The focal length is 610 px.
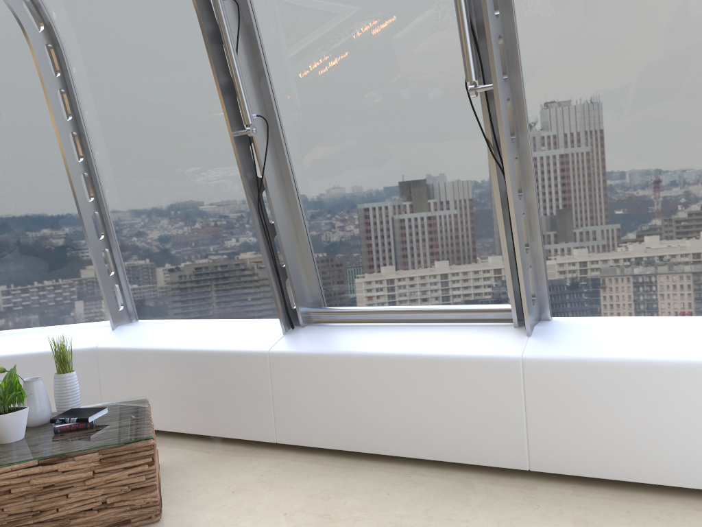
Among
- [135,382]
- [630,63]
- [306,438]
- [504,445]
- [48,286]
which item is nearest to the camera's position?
[630,63]

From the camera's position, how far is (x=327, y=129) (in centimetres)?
361

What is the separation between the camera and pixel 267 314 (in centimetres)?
435

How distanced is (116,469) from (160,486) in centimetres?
30

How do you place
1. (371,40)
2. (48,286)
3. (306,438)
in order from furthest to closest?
(48,286) > (306,438) > (371,40)

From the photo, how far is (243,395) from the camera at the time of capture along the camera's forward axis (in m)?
3.86

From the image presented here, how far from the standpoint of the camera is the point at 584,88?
116 inches

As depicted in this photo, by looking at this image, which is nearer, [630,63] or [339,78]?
[630,63]

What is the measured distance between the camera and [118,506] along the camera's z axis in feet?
9.42

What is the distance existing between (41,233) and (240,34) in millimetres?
2383

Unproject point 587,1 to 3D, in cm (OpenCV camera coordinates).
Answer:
(109, -121, 281)

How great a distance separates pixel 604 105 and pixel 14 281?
439cm

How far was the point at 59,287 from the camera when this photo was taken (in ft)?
15.9

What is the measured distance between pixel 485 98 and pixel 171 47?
6.87ft

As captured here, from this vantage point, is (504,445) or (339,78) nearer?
(504,445)

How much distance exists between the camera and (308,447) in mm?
3814

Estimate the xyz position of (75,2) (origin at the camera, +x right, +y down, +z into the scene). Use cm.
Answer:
(-180, -170, 396)

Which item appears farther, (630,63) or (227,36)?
(227,36)

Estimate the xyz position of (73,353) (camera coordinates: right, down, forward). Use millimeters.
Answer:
(-2031, 660, 4452)

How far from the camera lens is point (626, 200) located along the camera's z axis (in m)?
3.05

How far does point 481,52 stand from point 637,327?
5.11 ft

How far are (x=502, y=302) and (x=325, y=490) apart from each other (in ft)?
4.73

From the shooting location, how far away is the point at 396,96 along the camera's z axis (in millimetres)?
3359
